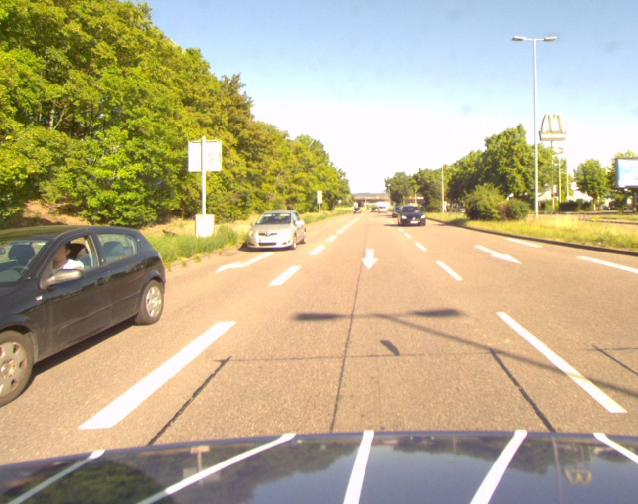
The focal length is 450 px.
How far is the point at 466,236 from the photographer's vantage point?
20.8m

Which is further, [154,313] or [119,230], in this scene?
[119,230]

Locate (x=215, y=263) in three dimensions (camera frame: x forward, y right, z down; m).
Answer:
(14.95, -3.21, 0.31)

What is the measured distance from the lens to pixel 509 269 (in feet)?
34.8

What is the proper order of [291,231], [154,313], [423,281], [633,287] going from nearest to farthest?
[154,313]
[633,287]
[423,281]
[291,231]

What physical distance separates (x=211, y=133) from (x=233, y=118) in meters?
7.41

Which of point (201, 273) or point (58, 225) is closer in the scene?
point (201, 273)

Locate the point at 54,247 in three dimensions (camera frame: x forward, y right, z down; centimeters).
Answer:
(527, -282, -7)

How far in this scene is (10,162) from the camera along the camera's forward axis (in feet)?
40.6

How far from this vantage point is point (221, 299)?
357 inches

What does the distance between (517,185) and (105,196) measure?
2838 inches

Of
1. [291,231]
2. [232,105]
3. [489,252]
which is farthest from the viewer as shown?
[232,105]

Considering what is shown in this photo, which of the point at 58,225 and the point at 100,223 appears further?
the point at 100,223

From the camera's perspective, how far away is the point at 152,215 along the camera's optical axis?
22142 millimetres

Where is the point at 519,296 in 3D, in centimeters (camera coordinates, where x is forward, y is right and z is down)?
(775, 358, 79)

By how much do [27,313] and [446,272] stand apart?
28.1 feet

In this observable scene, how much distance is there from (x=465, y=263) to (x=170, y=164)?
15.5 metres

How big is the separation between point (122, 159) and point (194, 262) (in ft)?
23.1

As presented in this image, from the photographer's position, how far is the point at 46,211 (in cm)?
1892

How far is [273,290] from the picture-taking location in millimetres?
9601

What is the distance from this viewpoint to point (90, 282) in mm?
5464

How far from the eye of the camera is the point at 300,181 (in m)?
63.6

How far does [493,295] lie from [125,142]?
1625cm
